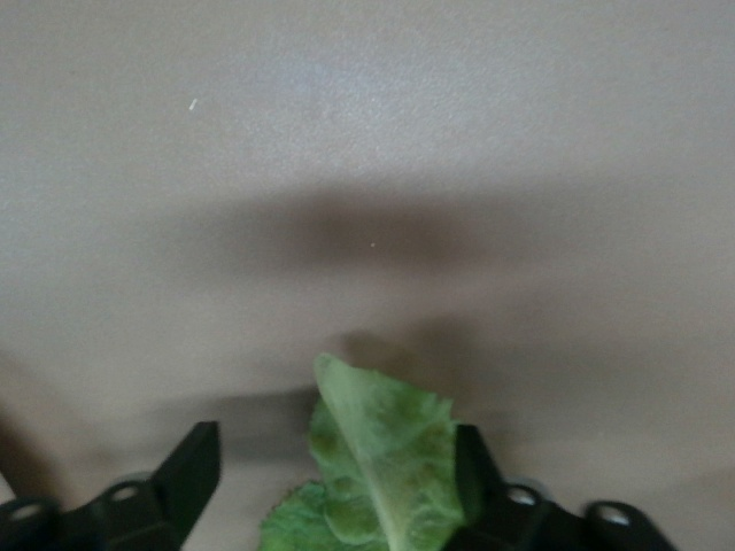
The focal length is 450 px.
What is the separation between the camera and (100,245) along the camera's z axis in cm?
15.9

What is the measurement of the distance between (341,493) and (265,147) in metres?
0.127

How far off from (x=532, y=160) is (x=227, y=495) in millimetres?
173

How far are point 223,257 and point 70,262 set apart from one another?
0.189 ft

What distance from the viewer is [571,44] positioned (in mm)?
137

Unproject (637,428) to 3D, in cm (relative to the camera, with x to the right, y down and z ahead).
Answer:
(10.0, 5.7, 16.4)

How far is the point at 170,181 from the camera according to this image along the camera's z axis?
0.153 meters

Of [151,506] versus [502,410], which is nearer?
[151,506]

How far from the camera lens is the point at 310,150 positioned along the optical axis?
14.8 cm

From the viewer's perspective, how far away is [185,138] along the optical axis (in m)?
0.149

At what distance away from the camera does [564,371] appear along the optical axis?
0.527 feet

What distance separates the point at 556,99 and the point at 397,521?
0.483 ft

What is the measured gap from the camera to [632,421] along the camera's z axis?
0.538 ft

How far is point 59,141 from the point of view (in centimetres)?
15.2

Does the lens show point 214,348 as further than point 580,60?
Yes

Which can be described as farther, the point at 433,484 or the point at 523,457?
the point at 523,457

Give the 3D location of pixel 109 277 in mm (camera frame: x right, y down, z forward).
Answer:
(-95, 0, 162)

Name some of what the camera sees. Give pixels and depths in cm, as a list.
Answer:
- leaf [386, 465]: 14.4 cm
